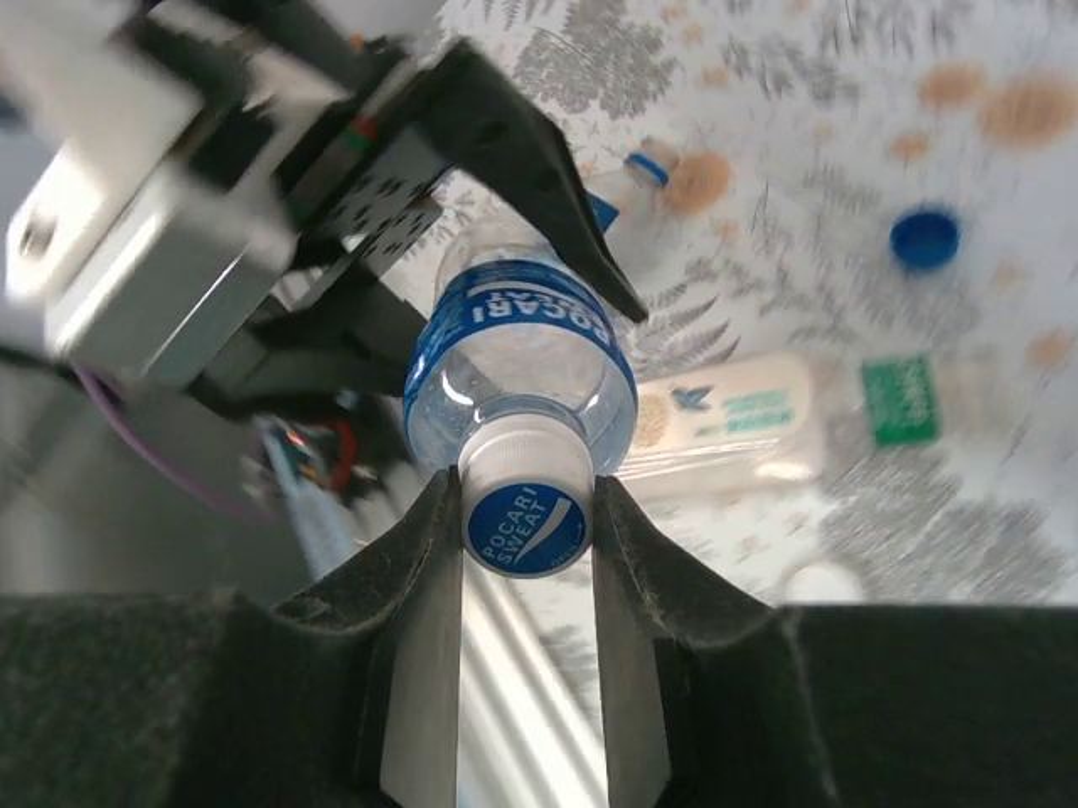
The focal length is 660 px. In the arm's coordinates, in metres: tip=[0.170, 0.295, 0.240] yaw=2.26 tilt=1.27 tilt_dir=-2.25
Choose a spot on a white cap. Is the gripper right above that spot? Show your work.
White cap: pixel (526, 502)
Going straight down, the gripper lands at: (534, 486)
Gap right in the image ≈ 0.007 m
Gap up in the image ≈ -0.007 m
Image right, in the arm's axes = (cos(yaw), sin(yaw)) = (cos(2.26), sin(2.26)) = (-0.636, 0.772)
Image up, in the arm's axes = (-sin(yaw), cos(yaw)) = (-0.772, -0.636)
Move = gap right × image right + gap up × image up = 0.007 × (-0.636, 0.772) + (-0.007) × (-0.772, -0.636) = (0.001, 0.010) m
New position = tip + move = (0.170, 0.295) + (0.001, 0.010) = (0.171, 0.305) m
Distance to move = √(0.001² + 0.010²) = 0.010 m
Lined up (within 0.02 m)? 0.010 < 0.02, so yes
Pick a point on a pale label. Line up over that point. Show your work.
Pale label: pixel (741, 423)
Going straight down, the gripper lands at: (534, 486)
Gap right in the image ≈ 0.003 m
Gap up in the image ≈ 0.061 m
Image right, in the arm's axes = (cos(yaw), sin(yaw)) = (cos(2.26), sin(2.26)) = (-0.636, 0.772)
Image up, in the arm's axes = (-sin(yaw), cos(yaw)) = (-0.772, -0.636)
Move = gap right × image right + gap up × image up = 0.003 × (-0.636, 0.772) + 0.061 × (-0.772, -0.636) = (-0.049, -0.036) m
New position = tip + move = (0.170, 0.295) + (-0.049, -0.036) = (0.121, 0.259) m
Distance to move = √((-0.049)² + (-0.036)²) = 0.061 m
Lined up to begin with (within 0.02 m)? 0.061 ≥ 0.02, so no
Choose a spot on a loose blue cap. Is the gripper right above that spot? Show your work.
Loose blue cap: pixel (925, 236)
Going straight down, the gripper lands at: (534, 486)
Gap right in the image ≈ 0.091 m
Gap up in the image ≈ 0.159 m
Image right, in the arm's axes = (cos(yaw), sin(yaw)) = (cos(2.26), sin(2.26)) = (-0.636, 0.772)
Image up, in the arm's axes = (-sin(yaw), cos(yaw)) = (-0.772, -0.636)
Move = gap right × image right + gap up × image up = 0.091 × (-0.636, 0.772) + 0.159 × (-0.772, -0.636) = (-0.181, -0.031) m
New position = tip + move = (0.170, 0.295) + (-0.181, -0.031) = (-0.011, 0.264) m
Distance to move = √((-0.181)² + (-0.031)²) = 0.184 m
Lined up (within 0.02 m)? 0.184 ≥ 0.02, so no
